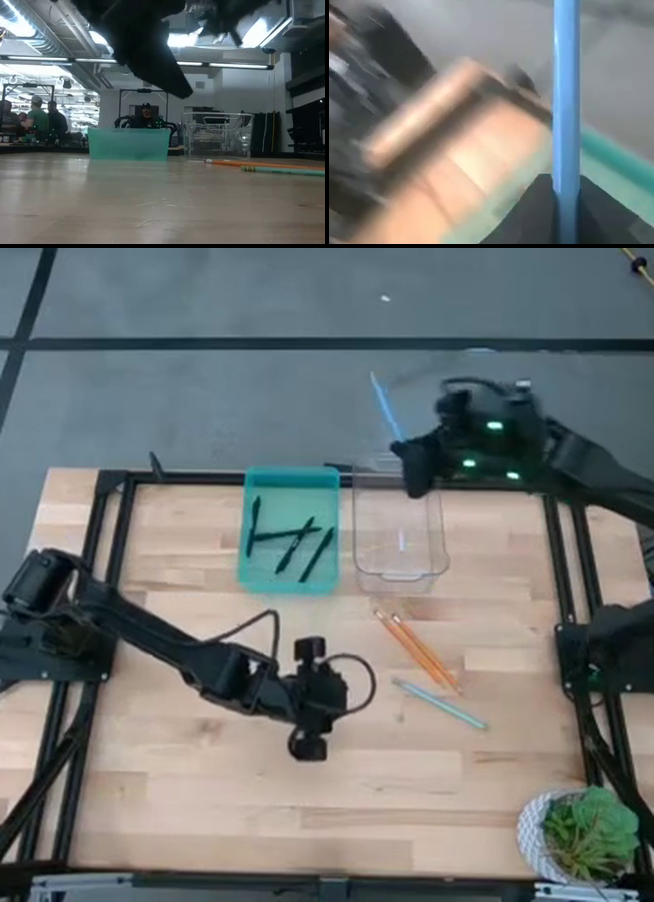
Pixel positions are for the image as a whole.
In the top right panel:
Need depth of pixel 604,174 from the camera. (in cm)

I'd estimate 45.8 cm.

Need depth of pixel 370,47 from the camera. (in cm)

I'd estimate 229.9 cm.

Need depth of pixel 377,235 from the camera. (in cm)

I'd estimate 60.4 cm.

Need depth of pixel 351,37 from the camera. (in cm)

I'd estimate 224.1 cm.

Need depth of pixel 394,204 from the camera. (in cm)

I'd estimate 64.1 cm.

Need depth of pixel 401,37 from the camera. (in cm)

I'd estimate 232.3 cm.

